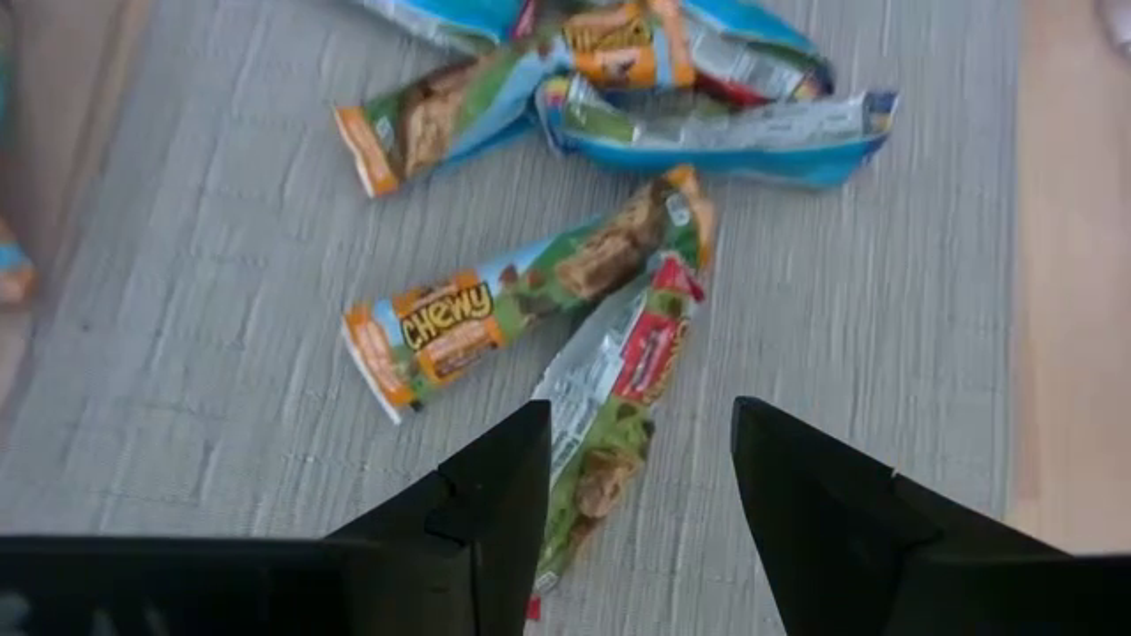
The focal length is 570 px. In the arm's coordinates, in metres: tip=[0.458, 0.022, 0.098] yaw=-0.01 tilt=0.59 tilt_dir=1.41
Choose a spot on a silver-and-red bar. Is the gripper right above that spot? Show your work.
Silver-and-red bar: at (619, 398)
Going straight down, the gripper lands at: (574, 440)
Error right in the picture ~ 0.015 m
Error up in the picture ~ 0.013 m
Picture right, in the arm's axes = (cos(yaw), sin(yaw)) = (cos(-0.01), sin(-0.01)) = (1.000, -0.010)
Picture up, in the arm's axes = (-sin(yaw), cos(yaw)) = (0.010, 1.000)
Move = error right * picture right + error up * picture up = 0.015 * (1.000, -0.010) + 0.013 * (0.010, 1.000) = (0.015, 0.013) m
New position = tip + move = (0.458, 0.022) + (0.015, 0.013) = (0.473, 0.035) m
Length of the move = sqrt(0.015**2 + 0.013**2) = 0.01985 m
Lined up (within 0.02 m)? 0.01985 < 0.02, so yes
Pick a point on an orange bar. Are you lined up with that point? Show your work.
Orange bar: at (515, 301)
Going straight down, the gripper lands at: (574, 440)
Error right in the picture ~ -0.021 m
Error up in the picture ~ 0.046 m
Picture right, in the arm's axes = (cos(yaw), sin(yaw)) = (cos(-0.01), sin(-0.01)) = (1.000, -0.010)
Picture up, in the arm's axes = (-sin(yaw), cos(yaw)) = (0.010, 1.000)
Move = error right * picture right + error up * picture up = -0.021 * (1.000, -0.010) + 0.046 * (0.010, 1.000) = (-0.021, 0.046) m
New position = tip + move = (0.458, 0.022) + (-0.021, 0.046) = (0.437, 0.068) m
Length of the move = sqrt((-0.021)**2 + 0.046**2) = 0.051 m
Lined up (within 0.02 m)? 0.051 >= 0.02, so no
